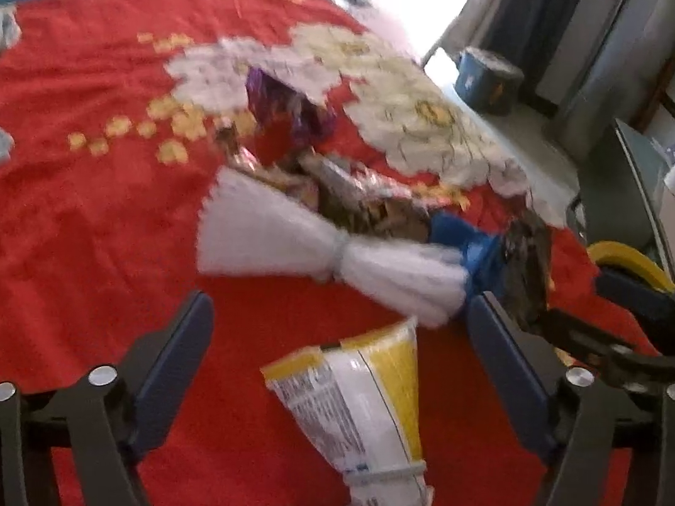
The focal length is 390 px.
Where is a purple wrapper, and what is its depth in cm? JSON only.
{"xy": [270, 97], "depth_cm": 27.0}
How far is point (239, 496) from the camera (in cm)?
11.4
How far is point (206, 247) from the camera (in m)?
0.180
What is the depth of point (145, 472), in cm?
10.8
